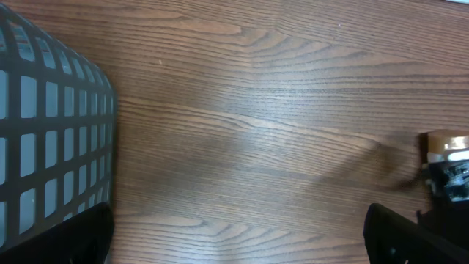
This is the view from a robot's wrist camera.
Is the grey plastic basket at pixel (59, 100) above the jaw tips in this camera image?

Yes.

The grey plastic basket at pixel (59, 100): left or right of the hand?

Left.

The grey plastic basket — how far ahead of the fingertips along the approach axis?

100 millimeters.

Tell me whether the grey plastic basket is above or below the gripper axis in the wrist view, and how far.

16 millimeters up.

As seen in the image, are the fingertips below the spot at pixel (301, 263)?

No.

